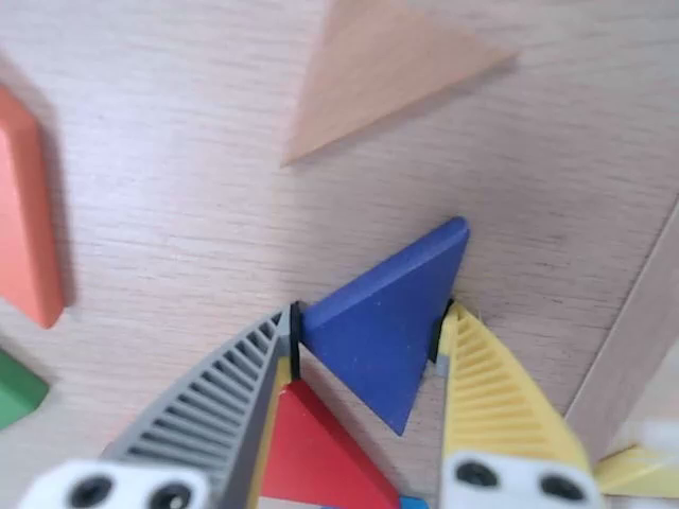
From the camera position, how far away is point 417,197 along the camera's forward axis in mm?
96

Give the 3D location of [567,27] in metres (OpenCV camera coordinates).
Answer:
(0.039, -0.036, 0.078)

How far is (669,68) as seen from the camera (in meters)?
0.081

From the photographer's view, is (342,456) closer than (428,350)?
No

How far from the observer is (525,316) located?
111 mm

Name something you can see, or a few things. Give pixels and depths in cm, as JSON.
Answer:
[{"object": "dark blue wooden triangle", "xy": [393, 298], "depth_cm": 10.7}]

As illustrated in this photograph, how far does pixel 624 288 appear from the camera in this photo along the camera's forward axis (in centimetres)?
10.5

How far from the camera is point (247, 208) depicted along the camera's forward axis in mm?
99

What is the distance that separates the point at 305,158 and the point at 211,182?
20 millimetres

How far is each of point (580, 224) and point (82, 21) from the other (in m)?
0.099

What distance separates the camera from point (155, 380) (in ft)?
0.414

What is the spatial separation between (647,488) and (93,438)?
162 millimetres

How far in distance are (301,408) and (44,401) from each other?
70mm

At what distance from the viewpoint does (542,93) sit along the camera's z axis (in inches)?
3.32

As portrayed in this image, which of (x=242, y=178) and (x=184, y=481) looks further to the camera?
(x=242, y=178)

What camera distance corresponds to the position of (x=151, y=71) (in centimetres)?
8.5

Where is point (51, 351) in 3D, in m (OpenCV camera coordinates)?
(-0.069, 0.026, 0.122)

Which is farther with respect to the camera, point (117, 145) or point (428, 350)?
point (428, 350)
